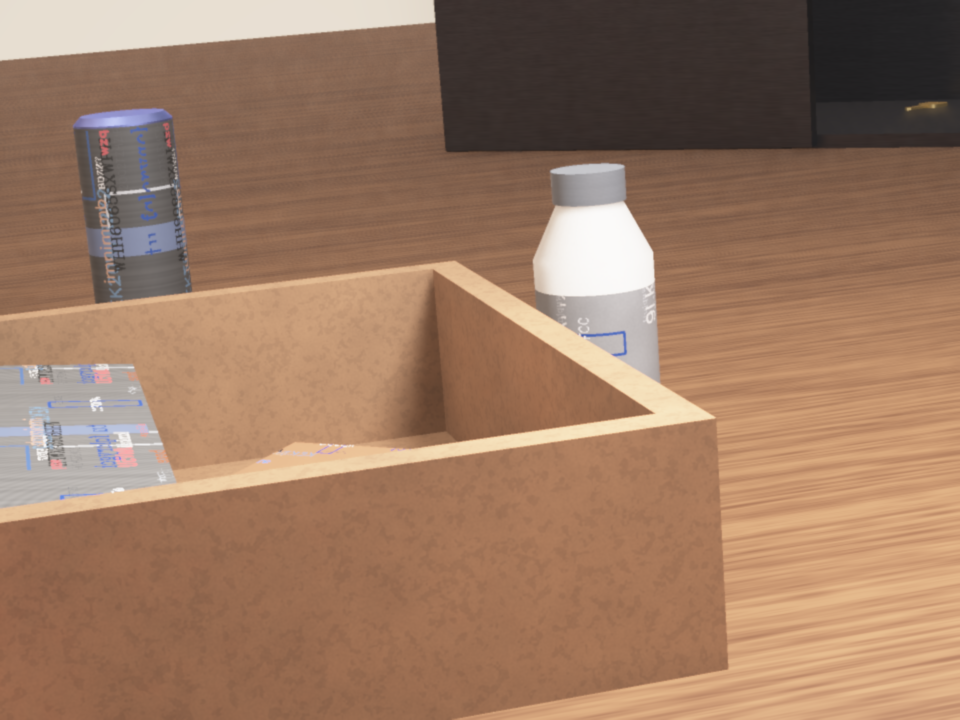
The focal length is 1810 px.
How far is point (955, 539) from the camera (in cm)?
61.2
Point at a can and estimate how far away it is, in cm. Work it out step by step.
Location: (132, 204)
Opposite edges: (83, 210), (181, 198)
Size in the image = √((181 - 83)² + (210 - 198)²) = 99 px
Physical size ≈ 5.2 cm
Depth = focal length × physical size / size in the image = 1810 × 5.2 / 99 = 95.1 cm
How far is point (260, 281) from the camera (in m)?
1.210
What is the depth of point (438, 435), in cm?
78.2
